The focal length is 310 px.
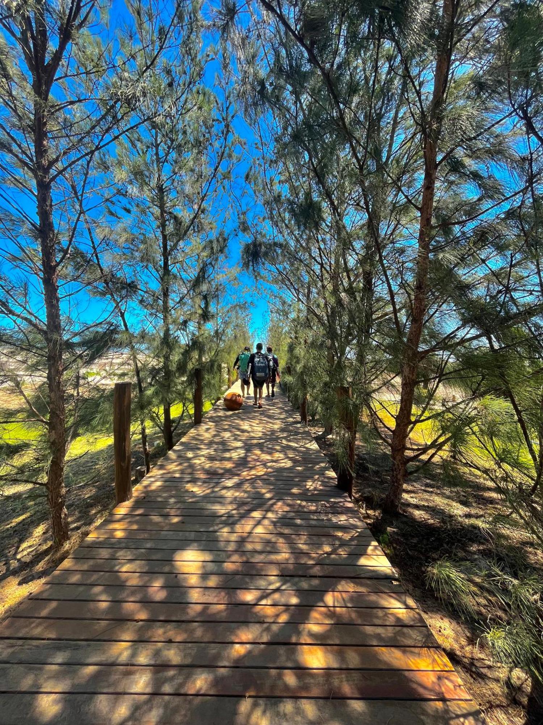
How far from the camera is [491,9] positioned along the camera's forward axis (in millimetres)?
1950

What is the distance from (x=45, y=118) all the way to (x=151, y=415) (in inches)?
147

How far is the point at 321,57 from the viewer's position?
245 cm

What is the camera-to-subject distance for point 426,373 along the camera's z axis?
106 inches

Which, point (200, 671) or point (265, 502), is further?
point (265, 502)

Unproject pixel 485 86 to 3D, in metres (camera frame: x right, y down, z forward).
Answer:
(1.38, -1.78, 2.01)

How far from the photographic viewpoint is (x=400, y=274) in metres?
2.37

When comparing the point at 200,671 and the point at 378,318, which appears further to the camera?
the point at 378,318

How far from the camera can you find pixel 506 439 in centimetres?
188

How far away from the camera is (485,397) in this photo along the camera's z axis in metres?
2.10

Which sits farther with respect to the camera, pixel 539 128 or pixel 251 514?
pixel 251 514

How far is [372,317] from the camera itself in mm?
2738

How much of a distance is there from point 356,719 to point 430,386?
2.19m

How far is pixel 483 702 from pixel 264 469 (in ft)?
7.90

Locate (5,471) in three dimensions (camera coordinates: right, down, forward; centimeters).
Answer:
(-271, 111, 316)

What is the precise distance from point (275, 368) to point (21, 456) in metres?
5.57

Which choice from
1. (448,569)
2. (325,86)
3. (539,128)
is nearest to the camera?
(448,569)

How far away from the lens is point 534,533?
151 centimetres

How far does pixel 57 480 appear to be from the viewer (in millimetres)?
3357

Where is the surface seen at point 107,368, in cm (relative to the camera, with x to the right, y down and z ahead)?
(-210, 8, 397)

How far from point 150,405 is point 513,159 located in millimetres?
4886

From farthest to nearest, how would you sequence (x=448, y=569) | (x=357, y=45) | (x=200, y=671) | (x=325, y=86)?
(x=325, y=86)
(x=357, y=45)
(x=448, y=569)
(x=200, y=671)

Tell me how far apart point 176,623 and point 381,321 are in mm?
2479
